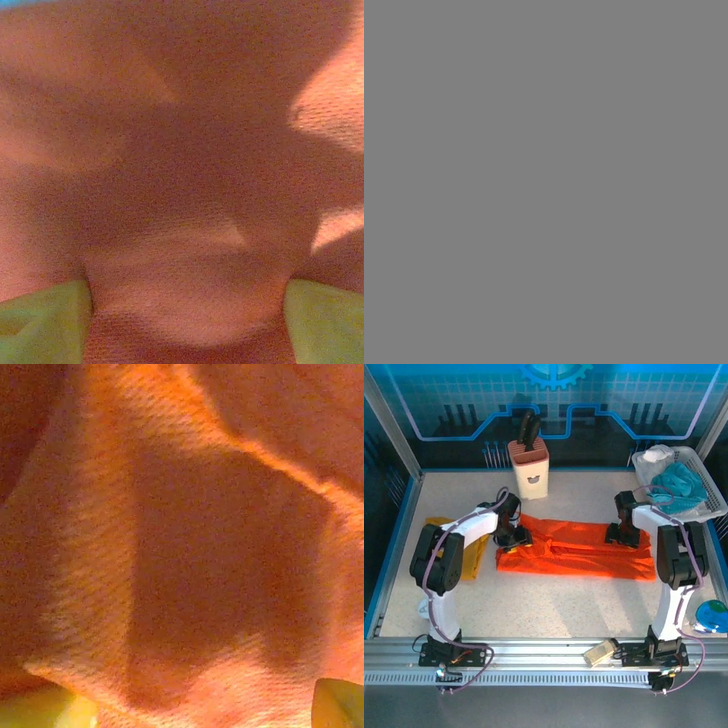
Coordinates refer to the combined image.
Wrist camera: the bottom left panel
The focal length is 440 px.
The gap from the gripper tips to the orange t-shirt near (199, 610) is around 2.0 centimeters.
